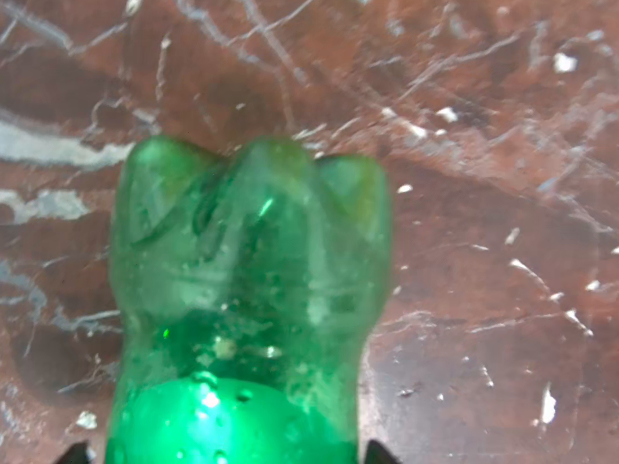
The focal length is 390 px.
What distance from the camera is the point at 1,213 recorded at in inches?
3.87

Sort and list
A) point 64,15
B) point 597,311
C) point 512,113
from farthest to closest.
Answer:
point 597,311, point 512,113, point 64,15

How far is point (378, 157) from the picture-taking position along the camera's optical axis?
0.134 metres

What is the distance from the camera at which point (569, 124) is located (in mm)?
154

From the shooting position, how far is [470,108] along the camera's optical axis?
0.465ft

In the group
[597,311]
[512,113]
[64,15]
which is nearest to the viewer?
[64,15]

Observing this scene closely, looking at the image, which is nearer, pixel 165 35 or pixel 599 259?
pixel 165 35

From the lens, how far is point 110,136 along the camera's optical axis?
106 mm

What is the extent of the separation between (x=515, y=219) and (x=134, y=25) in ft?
0.448

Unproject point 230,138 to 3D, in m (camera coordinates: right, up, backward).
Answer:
(-0.025, 0.027, -0.118)

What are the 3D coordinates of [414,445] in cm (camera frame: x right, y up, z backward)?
(3.6, -7.2, -15.1)

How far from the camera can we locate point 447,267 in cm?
14.6

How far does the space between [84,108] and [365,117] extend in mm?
86

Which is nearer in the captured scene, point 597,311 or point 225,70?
point 225,70

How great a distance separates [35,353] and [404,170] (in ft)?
0.426

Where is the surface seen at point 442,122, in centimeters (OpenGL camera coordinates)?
(4.1, 3.3, -13.9)

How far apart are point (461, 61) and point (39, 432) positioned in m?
0.175

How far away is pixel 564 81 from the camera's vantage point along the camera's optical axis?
15.1cm

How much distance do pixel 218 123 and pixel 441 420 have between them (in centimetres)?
12.5

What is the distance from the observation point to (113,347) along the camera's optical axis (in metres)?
0.113

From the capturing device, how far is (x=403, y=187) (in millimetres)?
138

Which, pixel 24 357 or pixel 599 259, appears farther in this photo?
pixel 599 259

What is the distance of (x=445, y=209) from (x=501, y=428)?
3.19 inches
